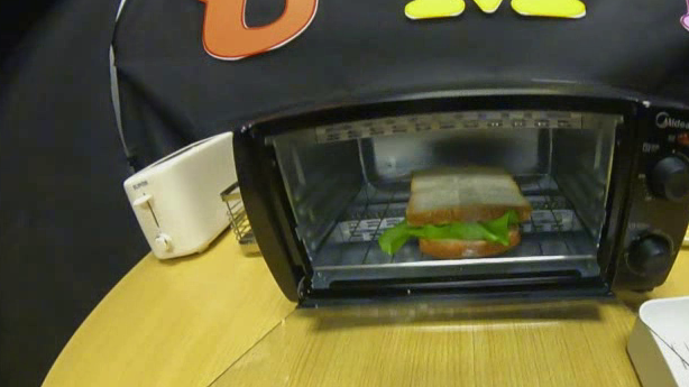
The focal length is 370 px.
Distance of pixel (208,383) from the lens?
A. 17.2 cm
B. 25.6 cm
B. 25.6 cm

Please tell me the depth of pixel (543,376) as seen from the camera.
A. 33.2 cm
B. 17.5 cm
B. 17.5 cm

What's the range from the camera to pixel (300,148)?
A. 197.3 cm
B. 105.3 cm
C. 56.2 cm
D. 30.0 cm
D. 30.0 cm

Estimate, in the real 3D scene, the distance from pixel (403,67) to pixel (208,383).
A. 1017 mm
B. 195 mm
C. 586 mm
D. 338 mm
C. 586 mm

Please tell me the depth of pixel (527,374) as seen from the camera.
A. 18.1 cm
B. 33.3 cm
A. 18.1 cm

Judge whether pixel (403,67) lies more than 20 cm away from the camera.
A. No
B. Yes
B. Yes

